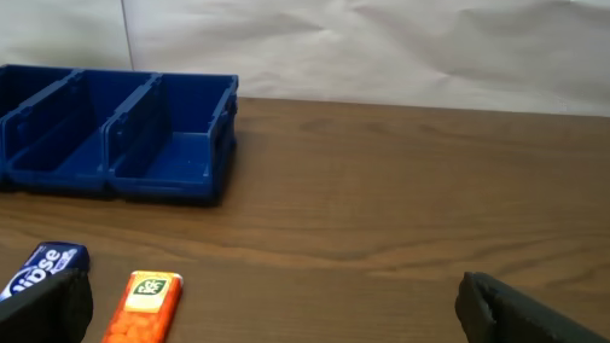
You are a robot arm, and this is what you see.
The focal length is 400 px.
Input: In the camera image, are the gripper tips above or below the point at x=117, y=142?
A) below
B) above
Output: A
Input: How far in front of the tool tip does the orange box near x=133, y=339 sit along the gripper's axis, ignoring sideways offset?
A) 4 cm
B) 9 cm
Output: B
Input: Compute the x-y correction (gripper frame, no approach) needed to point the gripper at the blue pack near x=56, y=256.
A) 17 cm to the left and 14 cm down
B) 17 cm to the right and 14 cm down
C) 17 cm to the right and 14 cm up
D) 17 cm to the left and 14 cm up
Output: A
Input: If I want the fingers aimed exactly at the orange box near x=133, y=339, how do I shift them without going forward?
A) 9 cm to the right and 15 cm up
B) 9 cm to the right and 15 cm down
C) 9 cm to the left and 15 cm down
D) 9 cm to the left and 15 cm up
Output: C
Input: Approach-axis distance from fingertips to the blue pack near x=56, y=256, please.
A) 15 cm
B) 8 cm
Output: A
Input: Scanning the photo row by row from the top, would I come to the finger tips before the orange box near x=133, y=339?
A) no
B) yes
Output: B
